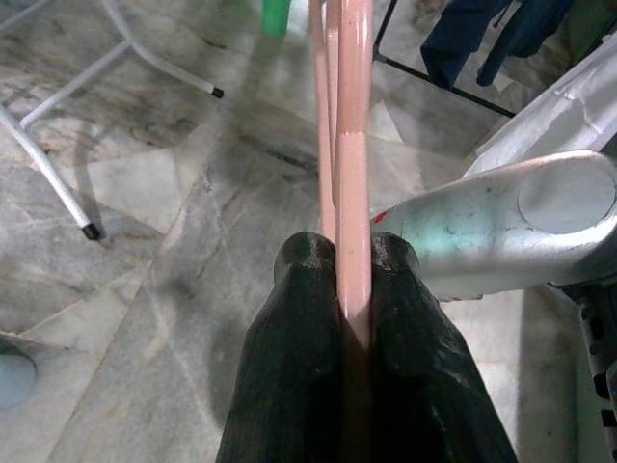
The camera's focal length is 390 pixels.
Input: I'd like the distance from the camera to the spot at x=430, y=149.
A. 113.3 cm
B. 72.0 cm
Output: A
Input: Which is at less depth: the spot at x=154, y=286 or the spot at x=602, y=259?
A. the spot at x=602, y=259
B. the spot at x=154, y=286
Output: A
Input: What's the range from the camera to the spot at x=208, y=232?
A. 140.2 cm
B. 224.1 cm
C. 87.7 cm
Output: C
